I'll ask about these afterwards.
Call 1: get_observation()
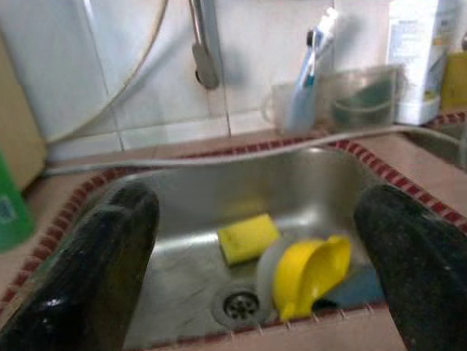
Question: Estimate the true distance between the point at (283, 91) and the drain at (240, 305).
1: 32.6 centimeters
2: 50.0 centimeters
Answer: 1: 32.6 centimeters

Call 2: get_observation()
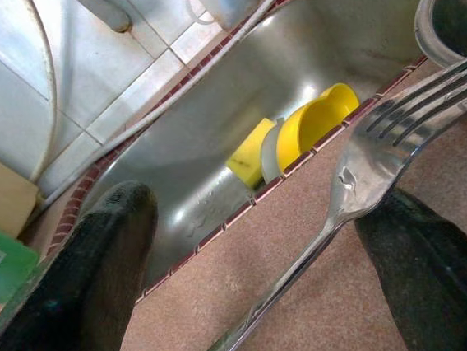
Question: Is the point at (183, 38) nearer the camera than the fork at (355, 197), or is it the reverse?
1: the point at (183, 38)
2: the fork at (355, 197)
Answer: 2: the fork at (355, 197)

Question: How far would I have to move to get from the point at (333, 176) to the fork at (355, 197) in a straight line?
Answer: 0.9 centimeters.

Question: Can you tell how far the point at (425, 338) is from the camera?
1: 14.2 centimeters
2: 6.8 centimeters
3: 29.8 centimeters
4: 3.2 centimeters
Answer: 2: 6.8 centimeters

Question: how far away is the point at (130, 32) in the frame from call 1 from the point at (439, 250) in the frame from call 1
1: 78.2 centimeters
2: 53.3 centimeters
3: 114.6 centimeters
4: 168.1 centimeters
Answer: 2: 53.3 centimeters

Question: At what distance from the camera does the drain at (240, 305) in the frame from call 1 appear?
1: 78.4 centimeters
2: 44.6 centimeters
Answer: 2: 44.6 centimeters

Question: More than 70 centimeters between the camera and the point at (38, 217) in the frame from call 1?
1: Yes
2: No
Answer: 2: No

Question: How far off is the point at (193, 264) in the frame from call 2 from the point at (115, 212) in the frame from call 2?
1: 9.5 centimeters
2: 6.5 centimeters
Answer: 1: 9.5 centimeters

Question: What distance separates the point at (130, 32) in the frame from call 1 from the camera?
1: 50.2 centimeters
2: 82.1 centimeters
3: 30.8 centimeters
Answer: 1: 50.2 centimeters

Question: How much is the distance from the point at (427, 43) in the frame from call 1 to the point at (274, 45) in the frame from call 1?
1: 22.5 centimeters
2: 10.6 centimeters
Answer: 1: 22.5 centimeters

